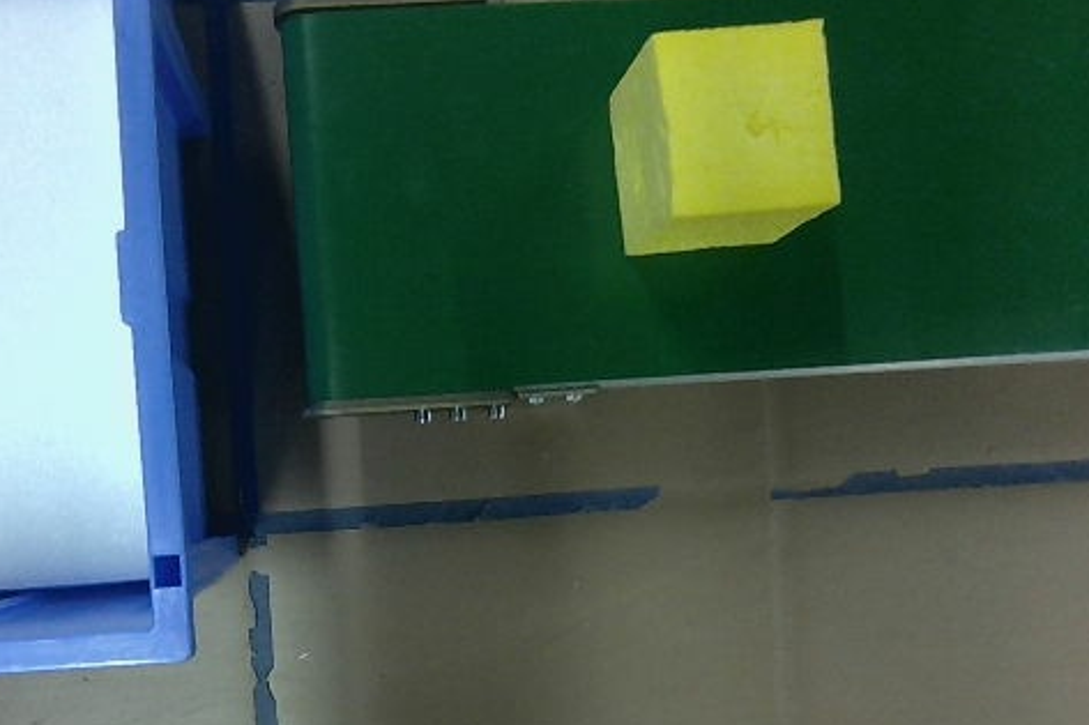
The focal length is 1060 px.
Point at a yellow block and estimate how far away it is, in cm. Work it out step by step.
Pixel: (719, 111)
Edge pixels: (714, 27), (734, 245)
Apparent size = sqrt((734 - 714)**2 + (245 - 27)**2) = 219 px
Actual size ~ 7.1 cm
Distance = focal length * actual size / apparent size = 1060 * 7.1 / 219 = 34.4 cm
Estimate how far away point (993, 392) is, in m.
0.474
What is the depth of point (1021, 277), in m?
0.403
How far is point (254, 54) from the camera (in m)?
0.466
